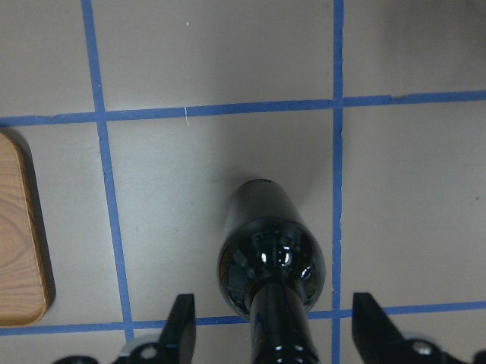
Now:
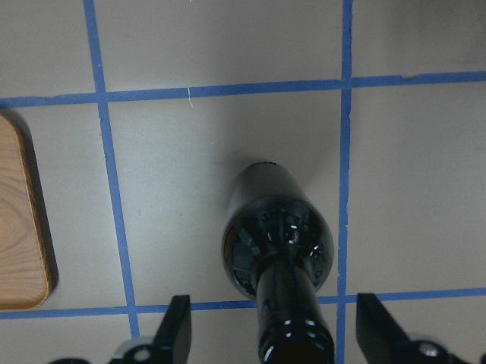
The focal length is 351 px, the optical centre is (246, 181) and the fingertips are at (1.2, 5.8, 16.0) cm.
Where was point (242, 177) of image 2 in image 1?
[238, 194]
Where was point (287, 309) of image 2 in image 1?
[278, 333]
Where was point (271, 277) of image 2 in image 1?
[264, 301]
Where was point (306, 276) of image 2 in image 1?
[298, 298]
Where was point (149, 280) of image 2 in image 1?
[146, 296]
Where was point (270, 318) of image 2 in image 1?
[263, 342]
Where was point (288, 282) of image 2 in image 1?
[280, 306]
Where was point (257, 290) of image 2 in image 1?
[250, 312]
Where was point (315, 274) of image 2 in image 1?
[307, 294]
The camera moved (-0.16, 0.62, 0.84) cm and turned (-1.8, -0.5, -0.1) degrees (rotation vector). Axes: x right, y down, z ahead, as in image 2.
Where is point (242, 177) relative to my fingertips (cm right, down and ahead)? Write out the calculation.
Same point in image 1: (238, 194)
Lens distortion: small
With the camera's turn undone = (238, 194) rotated by (1.8, 0.5, 0.1) degrees = (241, 183)
Disparity in y = 183 − 177 = 6 px, too small to triangulate
Depth ≈ 34.5 cm
Right of the camera = (x − centre x) × depth / focal length = (242 − 246) × 34.5 / 351 = -0.4 cm
Down from the camera = (y − centre y) × depth / focal length = (177 − 181) × 34.5 / 351 = -0.4 cm
From the fingertips = (right, down, depth) − fingertips = (-0.4, -0.4, 34.5) − (1.2, 5.8, 16.0) = (-1.6, -6.2, 18.5) cm
Would closing now pinch that exact spot? no
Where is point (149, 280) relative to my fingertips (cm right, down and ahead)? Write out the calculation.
Same point in image 1: (146, 296)
Lens distortion: small
With the camera's turn undone = (146, 296) rotated by (1.8, 0.5, 0.1) degrees = (150, 283)
Disparity in y = 283 − 280 = 3 px, too small to triangulate
Depth ≈ 39.5 cm
Right of the camera = (x − centre x) × depth / focal length = (149 − 246) × 39.5 / 351 = -10.9 cm
Down from the camera = (y − centre y) × depth / focal length = (280 − 181) × 39.5 / 351 = 11.1 cm
From the fingertips = (right, down, depth) − fingertips = (-10.9, 11.1, 39.5) − (1.2, 5.8, 16.0) = (-12.1, 5.3, 23.5) cm
Would closing now pinch that exact spot? no
